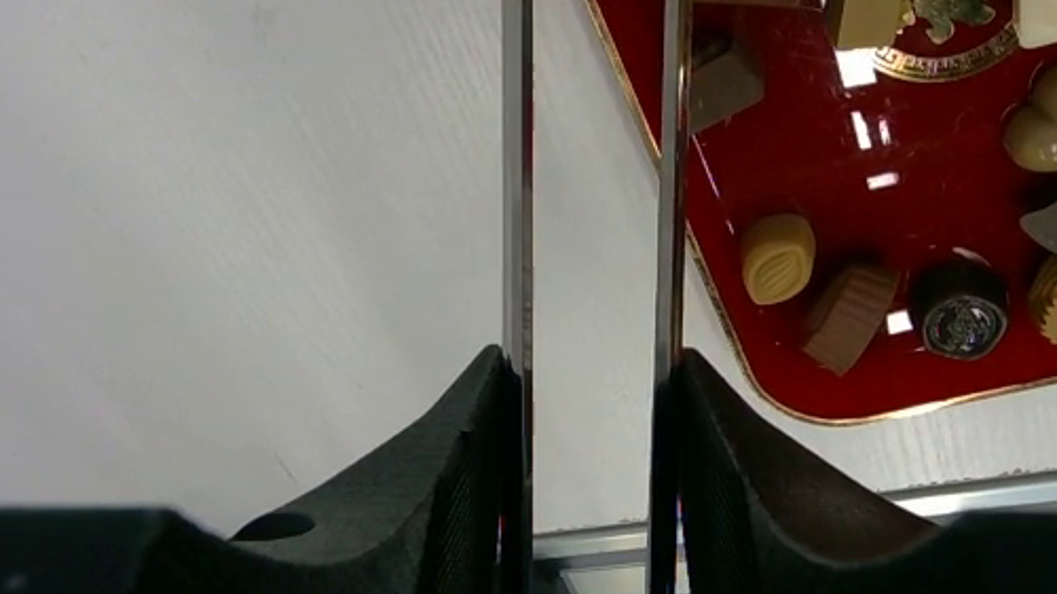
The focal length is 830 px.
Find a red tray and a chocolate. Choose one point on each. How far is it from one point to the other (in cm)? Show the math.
Red tray: pixel (899, 172), depth ≈ 23.2 cm
Chocolate: pixel (956, 307), depth ≈ 23.6 cm
Offset across the image ≈ 4.2 cm
Depth offset = 23.6 − 23.2 = 0.4 cm
Straight-line distance = √(offset across the image² + depth offset²) = √(4.2² + 0.4²) = 4.2 cm
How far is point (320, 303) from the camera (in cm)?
29.0
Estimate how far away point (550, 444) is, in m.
0.310
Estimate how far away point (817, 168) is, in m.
0.234
